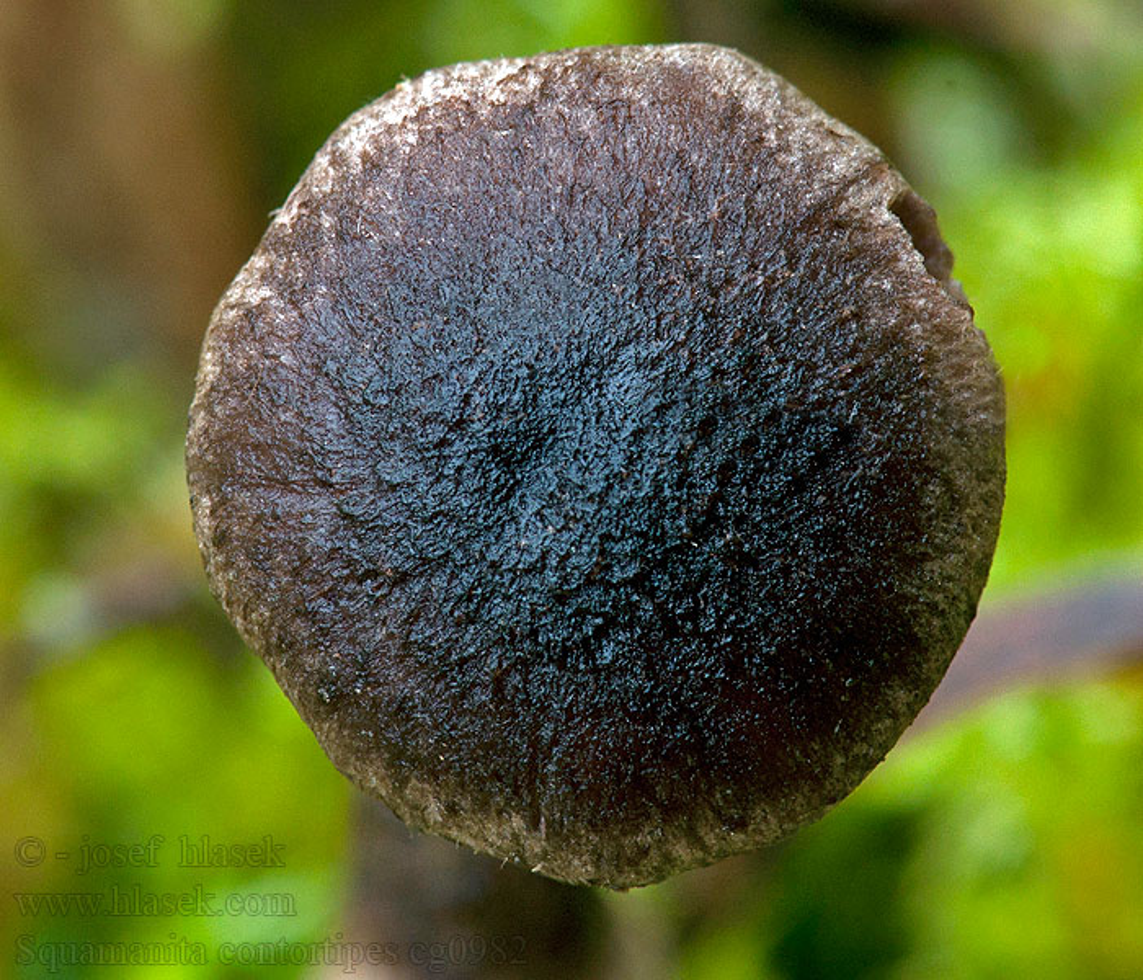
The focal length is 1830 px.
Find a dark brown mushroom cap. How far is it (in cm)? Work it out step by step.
Position in the image: (600, 456)
Edges: (521, 64), (684, 868)
Span in pixels = √((684 − 521)² + (868 − 64)²) = 820 px
Actual span ≈ 1.4 cm
Depth = focal length × actual span ÷ span in pixels = 1830 × 1.4 ÷ 820 = 3.1 cm
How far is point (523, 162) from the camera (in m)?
0.033
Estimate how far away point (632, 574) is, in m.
0.032
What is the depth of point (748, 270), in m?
0.032
